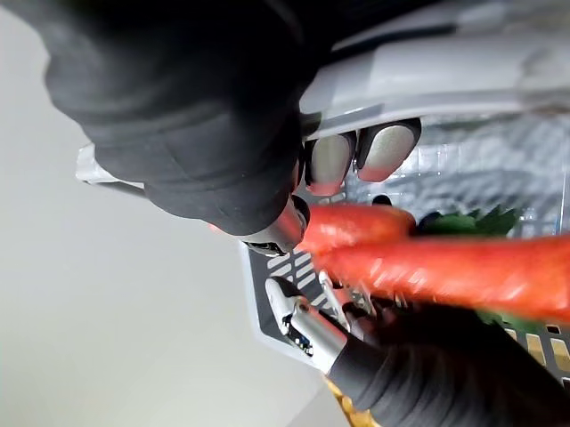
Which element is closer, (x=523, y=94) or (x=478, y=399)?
(x=523, y=94)

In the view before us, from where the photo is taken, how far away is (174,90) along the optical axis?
48 millimetres

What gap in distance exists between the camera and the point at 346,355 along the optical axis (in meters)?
0.157

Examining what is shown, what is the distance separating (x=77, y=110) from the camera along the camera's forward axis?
0.050 meters

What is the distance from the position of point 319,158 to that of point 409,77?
35mm

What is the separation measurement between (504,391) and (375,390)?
6.6cm

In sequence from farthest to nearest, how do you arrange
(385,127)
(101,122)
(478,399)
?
(478,399) → (385,127) → (101,122)

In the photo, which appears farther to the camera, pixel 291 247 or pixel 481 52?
pixel 291 247

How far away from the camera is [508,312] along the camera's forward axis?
129 millimetres

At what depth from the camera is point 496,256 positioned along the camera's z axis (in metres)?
0.132

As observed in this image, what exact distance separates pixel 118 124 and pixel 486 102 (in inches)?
3.19

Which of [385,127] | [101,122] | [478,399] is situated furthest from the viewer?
[478,399]

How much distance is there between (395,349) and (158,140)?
0.532 ft

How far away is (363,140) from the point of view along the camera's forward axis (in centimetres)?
9.2

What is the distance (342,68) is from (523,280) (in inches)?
5.05

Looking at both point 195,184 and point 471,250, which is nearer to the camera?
point 195,184

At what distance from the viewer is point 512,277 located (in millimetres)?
124

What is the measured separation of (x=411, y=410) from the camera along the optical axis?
5.46 inches

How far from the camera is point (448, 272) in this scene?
14.4 cm

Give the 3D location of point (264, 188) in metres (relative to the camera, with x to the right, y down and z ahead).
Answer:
(-0.003, -0.009, 0.069)

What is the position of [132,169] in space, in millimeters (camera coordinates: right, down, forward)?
(-35, -13, 64)

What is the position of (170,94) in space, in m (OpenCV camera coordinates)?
(-0.019, -0.023, 0.048)

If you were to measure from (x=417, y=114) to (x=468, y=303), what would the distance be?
0.117 m
